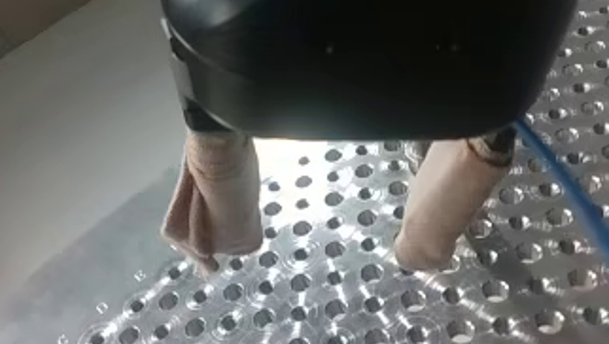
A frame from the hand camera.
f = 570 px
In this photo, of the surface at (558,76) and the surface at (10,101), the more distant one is the surface at (10,101).
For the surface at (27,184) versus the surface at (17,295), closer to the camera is the surface at (17,295).
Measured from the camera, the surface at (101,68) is 1888 millimeters away.
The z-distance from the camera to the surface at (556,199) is 221 millimeters.
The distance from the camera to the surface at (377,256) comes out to 226 millimeters.
